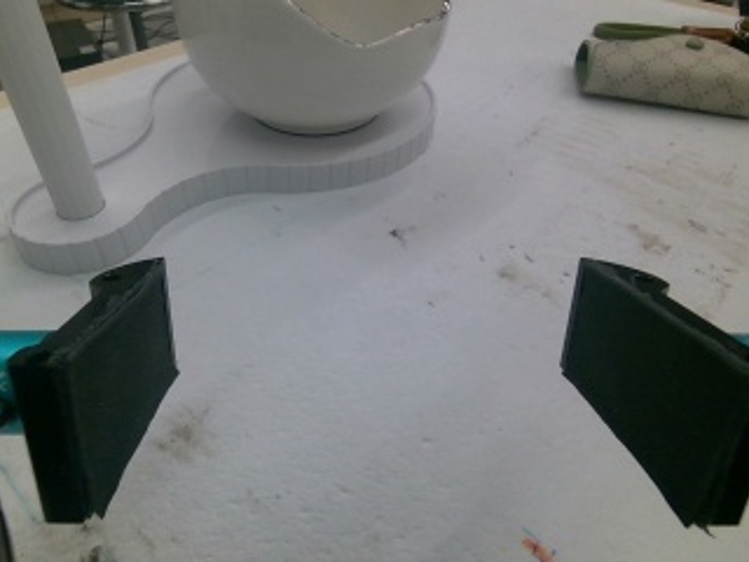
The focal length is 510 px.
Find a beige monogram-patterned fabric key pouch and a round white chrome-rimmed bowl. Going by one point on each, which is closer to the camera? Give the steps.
Beige monogram-patterned fabric key pouch: pixel (679, 71), depth ≈ 31.8 cm
Round white chrome-rimmed bowl: pixel (310, 64), depth ≈ 21.8 cm
Depths: 21.8 < 31.8
Closer to the camera: round white chrome-rimmed bowl
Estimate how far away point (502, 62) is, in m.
0.40
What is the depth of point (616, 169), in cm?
28.0
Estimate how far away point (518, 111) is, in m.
0.33
